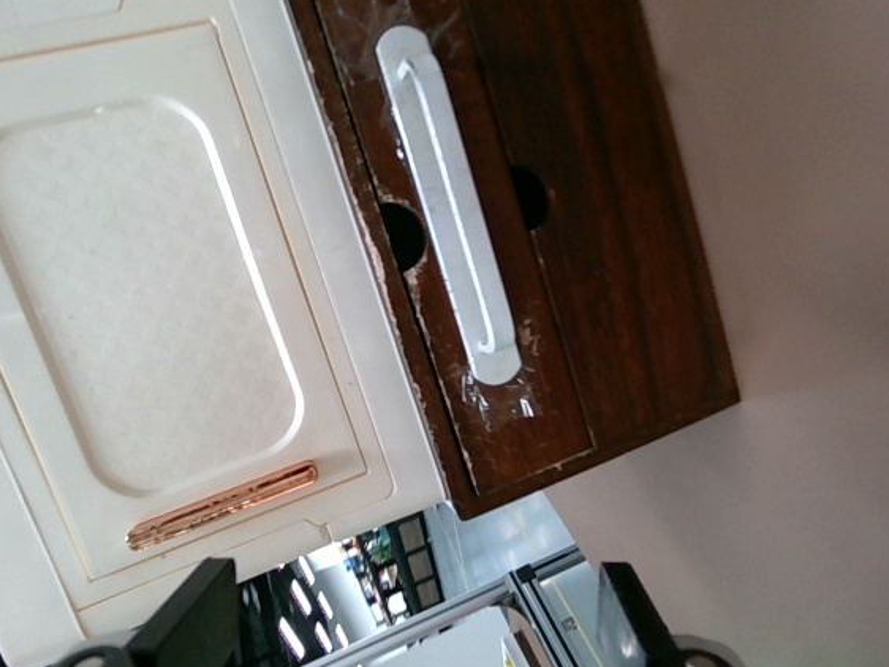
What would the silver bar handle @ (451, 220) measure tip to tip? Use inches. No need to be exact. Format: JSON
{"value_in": 8}
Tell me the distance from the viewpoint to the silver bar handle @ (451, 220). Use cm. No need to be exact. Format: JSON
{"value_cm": 34}
